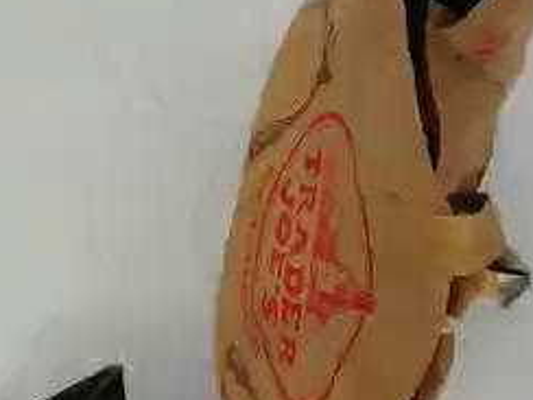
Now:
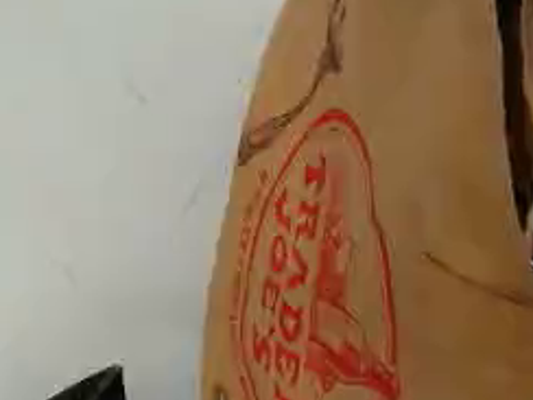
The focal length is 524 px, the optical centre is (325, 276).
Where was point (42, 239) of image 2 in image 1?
[75, 229]
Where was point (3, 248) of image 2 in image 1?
[40, 237]
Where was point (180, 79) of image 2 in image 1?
[195, 92]
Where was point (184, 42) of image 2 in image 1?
[199, 61]
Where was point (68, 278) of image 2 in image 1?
[97, 263]
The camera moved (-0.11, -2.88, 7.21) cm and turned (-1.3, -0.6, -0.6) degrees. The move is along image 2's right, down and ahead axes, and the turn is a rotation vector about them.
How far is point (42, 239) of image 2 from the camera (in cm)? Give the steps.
Same point in image 1: (75, 229)
Lens distortion: small
Corrected for the turn = (75, 229) rotated by (1.3, 0.6, 0.6) degrees = (82, 215)
Parallax in x = 82 − 42 = 40 px
Pixels from centre = 82 − 325 = -243 px
Depth = (focal length × move right − pixels from centre × move ahead) / parallax = (524 × (-0.11) − (-243) × 7.21) / 40 = (-57.64 − (-1752.03)) / 40 = 1694.39 / 40 = 42.4 cm
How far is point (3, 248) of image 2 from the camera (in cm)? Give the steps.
Same point in image 1: (40, 237)
Lens distortion: small
Corrected for the turn = (40, 237) rotated by (1.3, 0.6, 0.6) degrees = (47, 222)
Parallax in x = 47 − 3 = 44 px
Pixels from centre = 47 − 325 = -278 px
Depth = (focal length × move right − pixels from centre × move ahead) / parallax = (524 × (-0.11) − (-278) × 7.21) / 44 = (-57.64 − (-2004.38)) / 44 = 1946.74 / 44 = 44.2 cm
